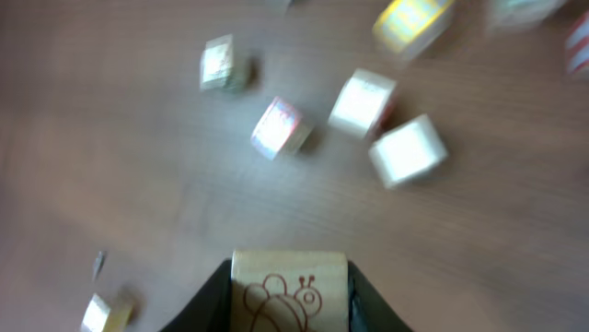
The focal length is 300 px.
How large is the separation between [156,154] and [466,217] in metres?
0.295

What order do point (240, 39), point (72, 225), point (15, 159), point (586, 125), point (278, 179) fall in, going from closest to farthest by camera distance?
point (586, 125), point (278, 179), point (240, 39), point (72, 225), point (15, 159)

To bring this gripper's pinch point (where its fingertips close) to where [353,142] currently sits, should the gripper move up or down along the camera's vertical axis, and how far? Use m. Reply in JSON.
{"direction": "up", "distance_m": 0.053}

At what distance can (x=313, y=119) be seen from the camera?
0.252 metres

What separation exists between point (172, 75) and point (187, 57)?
0.084 ft

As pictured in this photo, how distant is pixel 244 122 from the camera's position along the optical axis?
0.280m

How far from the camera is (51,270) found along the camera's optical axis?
386 mm

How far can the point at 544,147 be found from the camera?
187mm

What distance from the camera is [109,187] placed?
35.2 cm

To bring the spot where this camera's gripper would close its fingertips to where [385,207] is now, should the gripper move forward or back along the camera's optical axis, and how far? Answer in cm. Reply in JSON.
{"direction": "forward", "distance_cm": 12.9}

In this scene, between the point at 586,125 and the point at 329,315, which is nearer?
the point at 329,315

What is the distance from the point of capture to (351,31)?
24.3cm

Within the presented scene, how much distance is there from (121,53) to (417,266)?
390mm

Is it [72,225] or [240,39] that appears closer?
[240,39]

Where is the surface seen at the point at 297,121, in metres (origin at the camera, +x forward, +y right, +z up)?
(0.225, 0.005, 0.033)

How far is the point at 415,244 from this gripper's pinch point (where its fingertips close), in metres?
0.151

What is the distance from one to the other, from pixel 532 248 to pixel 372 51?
17.5 cm

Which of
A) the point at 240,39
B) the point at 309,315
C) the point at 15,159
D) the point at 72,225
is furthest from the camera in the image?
the point at 15,159

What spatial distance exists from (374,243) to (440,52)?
5.86 inches

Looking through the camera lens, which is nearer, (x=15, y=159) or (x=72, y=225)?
(x=72, y=225)

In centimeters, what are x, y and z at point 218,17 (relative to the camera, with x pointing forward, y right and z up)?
(30.0, -7.4, 14.8)

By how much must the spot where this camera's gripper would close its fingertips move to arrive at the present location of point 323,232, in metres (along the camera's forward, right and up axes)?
(0.148, 0.026, -0.020)

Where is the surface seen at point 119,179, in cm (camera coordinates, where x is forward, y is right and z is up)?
(34.5, -20.1, -1.7)

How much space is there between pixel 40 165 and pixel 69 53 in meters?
0.161

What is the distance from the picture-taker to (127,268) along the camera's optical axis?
0.330 meters

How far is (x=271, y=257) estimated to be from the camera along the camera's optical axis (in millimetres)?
82

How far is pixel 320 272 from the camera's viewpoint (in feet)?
0.261
